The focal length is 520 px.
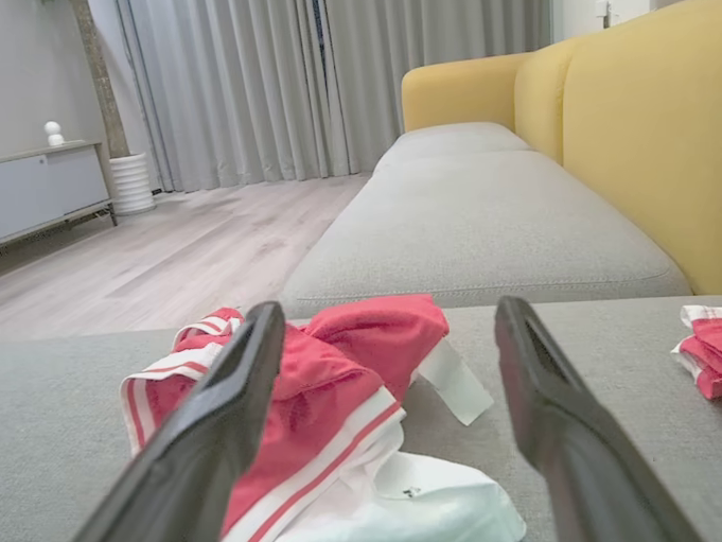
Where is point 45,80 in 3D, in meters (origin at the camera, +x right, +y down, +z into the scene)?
(-1.878, -1.136, 3.138)

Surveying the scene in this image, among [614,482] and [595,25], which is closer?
[614,482]

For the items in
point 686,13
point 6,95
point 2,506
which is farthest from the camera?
point 6,95

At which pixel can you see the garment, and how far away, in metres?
(329,444), 0.249 metres

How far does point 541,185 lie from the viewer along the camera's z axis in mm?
1046

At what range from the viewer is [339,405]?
0.245 meters

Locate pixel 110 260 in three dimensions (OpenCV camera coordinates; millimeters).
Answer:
(-1144, -49, 2424)

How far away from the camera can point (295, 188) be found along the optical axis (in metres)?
3.619

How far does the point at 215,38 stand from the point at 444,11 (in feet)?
5.376

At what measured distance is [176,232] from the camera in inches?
109.14

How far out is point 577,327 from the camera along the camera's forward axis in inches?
16.88

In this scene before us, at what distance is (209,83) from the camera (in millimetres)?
3907

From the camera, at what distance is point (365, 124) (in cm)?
382.0

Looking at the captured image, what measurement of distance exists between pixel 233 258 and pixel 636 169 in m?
1.654

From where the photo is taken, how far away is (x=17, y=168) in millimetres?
2467

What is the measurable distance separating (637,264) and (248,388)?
67.7 cm

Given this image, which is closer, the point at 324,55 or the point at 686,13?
the point at 686,13

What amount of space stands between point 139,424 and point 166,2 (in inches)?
165.71
